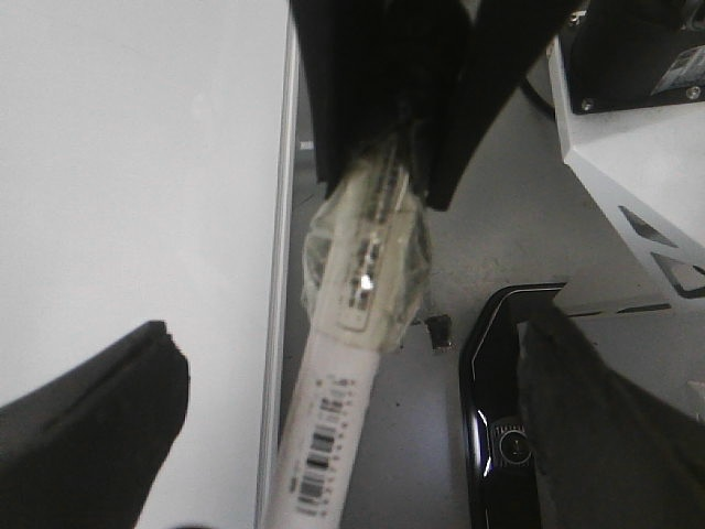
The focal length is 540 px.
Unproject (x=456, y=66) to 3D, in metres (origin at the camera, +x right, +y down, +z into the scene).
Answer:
(0.019, -0.032, 0.100)

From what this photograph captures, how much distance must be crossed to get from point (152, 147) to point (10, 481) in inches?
13.88

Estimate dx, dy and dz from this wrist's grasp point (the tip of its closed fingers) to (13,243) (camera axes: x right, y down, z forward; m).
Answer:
(-0.187, -0.032, 0.187)

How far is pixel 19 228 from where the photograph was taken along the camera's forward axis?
30.6 centimetres

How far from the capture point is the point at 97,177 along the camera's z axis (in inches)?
13.72

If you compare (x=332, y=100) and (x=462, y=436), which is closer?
(x=332, y=100)

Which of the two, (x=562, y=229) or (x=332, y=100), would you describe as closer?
(x=332, y=100)

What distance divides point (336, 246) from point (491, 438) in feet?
2.75

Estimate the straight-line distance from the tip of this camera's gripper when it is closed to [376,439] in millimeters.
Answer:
923

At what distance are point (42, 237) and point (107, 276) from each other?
0.144 feet

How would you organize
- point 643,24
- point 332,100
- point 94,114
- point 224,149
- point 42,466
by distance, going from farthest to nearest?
1. point 224,149
2. point 94,114
3. point 643,24
4. point 332,100
5. point 42,466

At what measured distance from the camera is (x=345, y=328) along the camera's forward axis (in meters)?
0.11

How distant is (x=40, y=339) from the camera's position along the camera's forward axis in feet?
1.00

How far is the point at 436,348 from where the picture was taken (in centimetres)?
101.6

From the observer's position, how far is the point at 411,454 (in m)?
0.97

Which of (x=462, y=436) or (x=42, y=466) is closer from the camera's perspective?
(x=42, y=466)

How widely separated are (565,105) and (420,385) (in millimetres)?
709

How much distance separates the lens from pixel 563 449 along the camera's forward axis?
0.10 meters

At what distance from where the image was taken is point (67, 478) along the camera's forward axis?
0.07 metres

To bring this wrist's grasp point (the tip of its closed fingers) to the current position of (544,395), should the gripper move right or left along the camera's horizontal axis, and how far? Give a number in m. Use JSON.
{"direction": "right", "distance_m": 0.037}

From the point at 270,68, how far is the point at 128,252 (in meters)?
0.23

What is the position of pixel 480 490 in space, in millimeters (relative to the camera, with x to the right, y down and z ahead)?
(204, 399, 877)

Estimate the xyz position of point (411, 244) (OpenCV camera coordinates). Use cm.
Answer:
(1.2, 0.0, 11.4)

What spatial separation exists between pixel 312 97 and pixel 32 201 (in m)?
0.27

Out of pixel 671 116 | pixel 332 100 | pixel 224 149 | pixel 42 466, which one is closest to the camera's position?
pixel 42 466

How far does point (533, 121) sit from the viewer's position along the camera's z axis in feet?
3.77

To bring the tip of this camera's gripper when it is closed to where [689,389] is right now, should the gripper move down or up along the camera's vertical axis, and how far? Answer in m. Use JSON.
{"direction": "down", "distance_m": 0.099}
